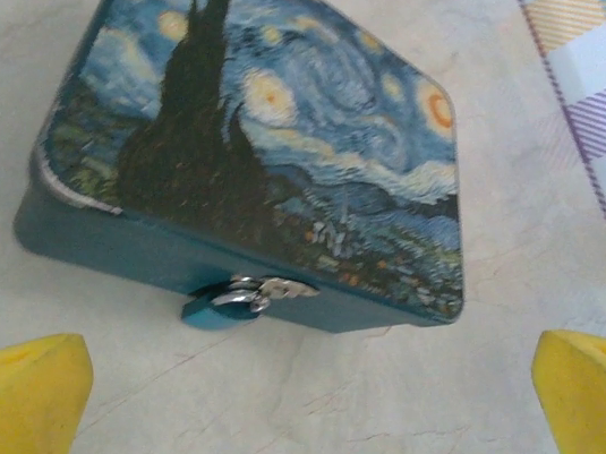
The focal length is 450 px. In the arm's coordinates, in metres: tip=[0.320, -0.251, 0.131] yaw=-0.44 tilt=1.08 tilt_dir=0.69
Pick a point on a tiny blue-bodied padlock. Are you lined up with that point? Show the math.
Tiny blue-bodied padlock: at (224, 303)
Spot straight below the gripper: (127, 382)
Gap right in the image ≈ 0.023 m
Gap up in the image ≈ 0.027 m
Image right, in the arm's axes = (cos(yaw), sin(yaw)) = (cos(-0.44), sin(-0.44)) = (0.905, -0.426)
Image up, in the arm's axes = (-sin(yaw), cos(yaw)) = (0.426, 0.905)
Move = gap right * image right + gap up * image up = 0.023 * (0.905, -0.426) + 0.027 * (0.426, 0.905) = (0.032, 0.015) m
Goal = tip + move = (0.320, -0.251) + (0.032, 0.015) = (0.352, -0.236) m
Length of the move = sqrt(0.032^2 + 0.015^2) = 0.035 m
Lined up (within 0.02 m)? 0.035 >= 0.02, so no
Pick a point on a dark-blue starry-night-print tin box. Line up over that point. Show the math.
Dark-blue starry-night-print tin box: at (292, 131)
Spot straight below the gripper: (127, 382)
Gap right in the image ≈ 0.020 m
Gap up in the image ≈ 0.082 m
Image right, in the arm's axes = (cos(yaw), sin(yaw)) = (cos(-0.44), sin(-0.44)) = (0.905, -0.426)
Image up, in the arm's axes = (-sin(yaw), cos(yaw)) = (0.426, 0.905)
Move = gap right * image right + gap up * image up = 0.020 * (0.905, -0.426) + 0.082 * (0.426, 0.905) = (0.053, 0.066) m
Goal = tip + move = (0.320, -0.251) + (0.053, 0.066) = (0.373, -0.185) m
Length of the move = sqrt(0.053^2 + 0.066^2) = 0.085 m
Lined up already (within 0.02 m)? 0.085 >= 0.02, so no
